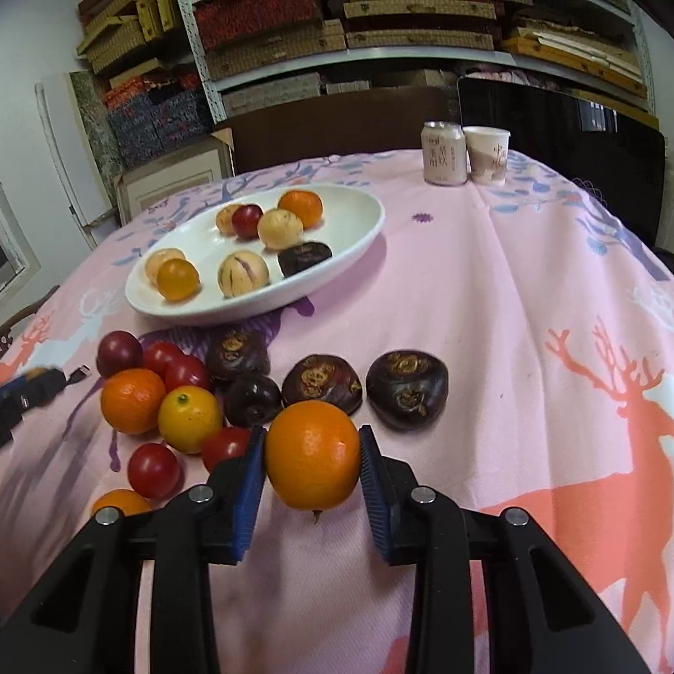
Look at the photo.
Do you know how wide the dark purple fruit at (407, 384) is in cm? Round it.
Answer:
4
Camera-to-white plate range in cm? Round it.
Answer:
30
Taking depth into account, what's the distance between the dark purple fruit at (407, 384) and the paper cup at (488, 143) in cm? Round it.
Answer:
40
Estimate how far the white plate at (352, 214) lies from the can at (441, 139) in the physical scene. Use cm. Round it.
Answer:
20
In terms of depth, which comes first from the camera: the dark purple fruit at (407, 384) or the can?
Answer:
dark purple fruit
